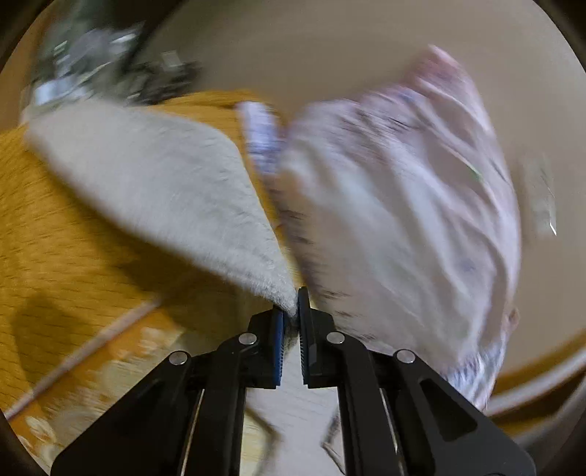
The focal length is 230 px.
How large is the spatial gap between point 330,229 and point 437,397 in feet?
0.716

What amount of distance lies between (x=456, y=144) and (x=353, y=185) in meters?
0.138

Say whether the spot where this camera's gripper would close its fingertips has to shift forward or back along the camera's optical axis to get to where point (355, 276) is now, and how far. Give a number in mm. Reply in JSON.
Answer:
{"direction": "forward", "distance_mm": 132}

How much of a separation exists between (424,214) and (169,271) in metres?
0.240

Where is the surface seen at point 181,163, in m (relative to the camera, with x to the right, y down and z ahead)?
(-0.085, -0.058, 0.149)

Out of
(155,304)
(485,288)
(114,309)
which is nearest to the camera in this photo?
(114,309)

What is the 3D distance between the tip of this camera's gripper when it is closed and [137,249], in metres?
0.116

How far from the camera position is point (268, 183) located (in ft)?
0.912

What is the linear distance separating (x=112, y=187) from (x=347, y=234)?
8.86 inches

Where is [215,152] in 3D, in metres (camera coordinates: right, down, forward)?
(-0.066, -0.073, 0.171)

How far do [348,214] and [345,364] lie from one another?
0.193 meters

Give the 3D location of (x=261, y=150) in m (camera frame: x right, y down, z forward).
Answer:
(-0.042, -0.114, 0.272)

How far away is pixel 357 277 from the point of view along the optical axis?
0.262 m

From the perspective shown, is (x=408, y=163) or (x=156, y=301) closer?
(x=156, y=301)

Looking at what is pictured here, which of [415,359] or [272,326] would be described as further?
[272,326]

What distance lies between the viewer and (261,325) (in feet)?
0.289

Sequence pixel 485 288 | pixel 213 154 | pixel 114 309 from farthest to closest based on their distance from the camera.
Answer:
pixel 485 288
pixel 213 154
pixel 114 309

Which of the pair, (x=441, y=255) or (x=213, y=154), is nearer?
(x=213, y=154)

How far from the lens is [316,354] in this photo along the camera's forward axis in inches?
2.84

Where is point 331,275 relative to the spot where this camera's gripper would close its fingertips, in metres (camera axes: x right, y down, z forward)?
(0.047, 0.010, 0.150)

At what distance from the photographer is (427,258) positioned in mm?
215

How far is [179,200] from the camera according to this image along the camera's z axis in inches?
5.29

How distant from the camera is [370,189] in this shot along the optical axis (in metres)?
0.222

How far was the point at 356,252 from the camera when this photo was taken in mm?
249

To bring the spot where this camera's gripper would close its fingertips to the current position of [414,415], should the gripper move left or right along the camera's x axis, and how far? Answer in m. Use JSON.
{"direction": "right", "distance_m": 0.033}

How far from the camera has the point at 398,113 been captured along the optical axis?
0.738 feet

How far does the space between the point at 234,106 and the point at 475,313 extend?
42.0 cm
